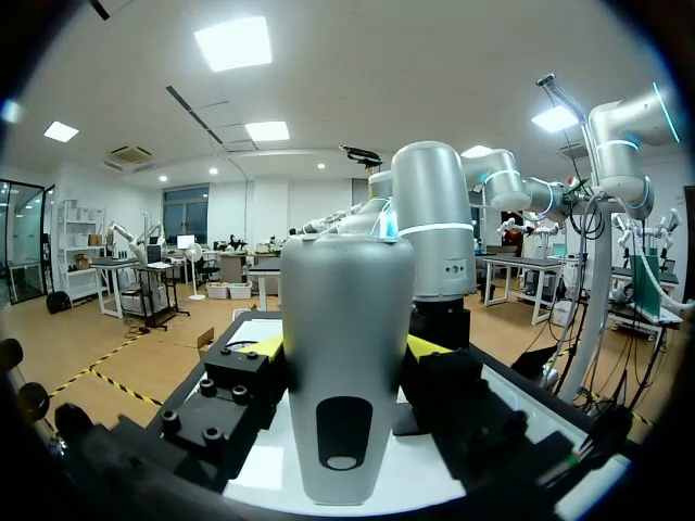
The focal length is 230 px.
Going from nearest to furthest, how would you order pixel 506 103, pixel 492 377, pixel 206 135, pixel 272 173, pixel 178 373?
pixel 492 377
pixel 178 373
pixel 506 103
pixel 206 135
pixel 272 173

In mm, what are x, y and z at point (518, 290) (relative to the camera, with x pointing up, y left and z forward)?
(-702, -3227, 3405)

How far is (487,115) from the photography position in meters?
2.147

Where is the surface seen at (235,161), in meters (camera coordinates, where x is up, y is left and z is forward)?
(1.745, 2.121, 3.738)

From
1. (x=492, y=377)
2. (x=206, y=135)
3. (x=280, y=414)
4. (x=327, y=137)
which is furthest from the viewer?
(x=327, y=137)

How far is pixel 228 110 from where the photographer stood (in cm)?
211.9

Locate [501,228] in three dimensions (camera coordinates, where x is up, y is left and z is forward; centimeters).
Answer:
(38.6, -240.5, 299.4)

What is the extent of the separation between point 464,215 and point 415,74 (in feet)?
7.404

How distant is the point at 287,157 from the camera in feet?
12.712

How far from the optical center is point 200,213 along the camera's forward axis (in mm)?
4995

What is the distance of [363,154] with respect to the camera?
1634 millimetres

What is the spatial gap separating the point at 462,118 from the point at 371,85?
53.43 inches

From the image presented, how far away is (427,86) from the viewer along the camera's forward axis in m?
1.827

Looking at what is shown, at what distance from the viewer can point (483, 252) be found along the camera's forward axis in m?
4.025

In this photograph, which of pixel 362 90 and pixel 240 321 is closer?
pixel 240 321

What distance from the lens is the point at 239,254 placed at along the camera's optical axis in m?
3.876

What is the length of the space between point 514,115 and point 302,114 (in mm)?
2767

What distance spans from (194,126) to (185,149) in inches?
36.40

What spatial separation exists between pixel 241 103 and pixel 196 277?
3.990 m

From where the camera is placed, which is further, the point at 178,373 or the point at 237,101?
the point at 237,101

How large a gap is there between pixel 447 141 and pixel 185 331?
15.167 feet

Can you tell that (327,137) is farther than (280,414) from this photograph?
Yes

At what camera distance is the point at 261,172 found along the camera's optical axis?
15.039ft
